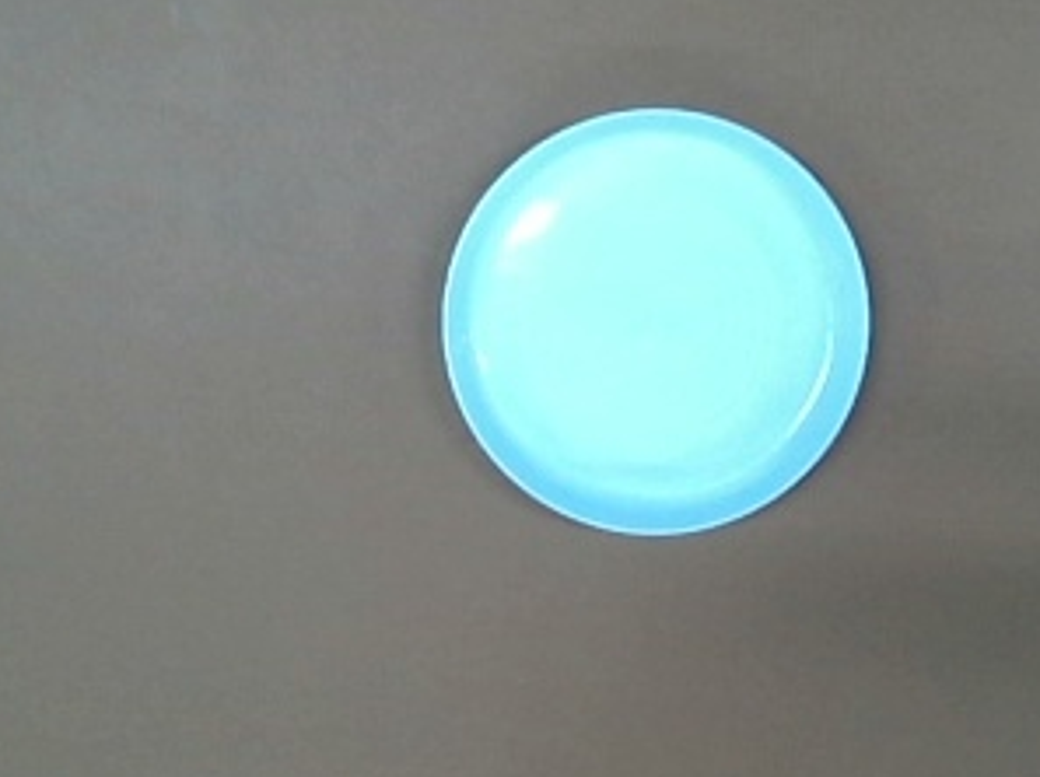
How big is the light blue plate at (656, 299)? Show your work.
Real span ~ 18.5 cm
Edge pixels: (656, 110), (656, 533)
Apparent span = 533 - 110 = 423 px
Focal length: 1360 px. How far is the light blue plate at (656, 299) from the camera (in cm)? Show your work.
Depth = focal length * real span / apparent span = 1360 * 18.5 / 423 = 59.5 cm
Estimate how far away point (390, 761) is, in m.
0.629
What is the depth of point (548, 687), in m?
0.625
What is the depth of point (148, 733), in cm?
62.8
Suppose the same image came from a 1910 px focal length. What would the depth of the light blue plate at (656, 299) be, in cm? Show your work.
Depth = focal length * real span / apparent span = 1910 * 18.5 / 423 = 83.5 cm
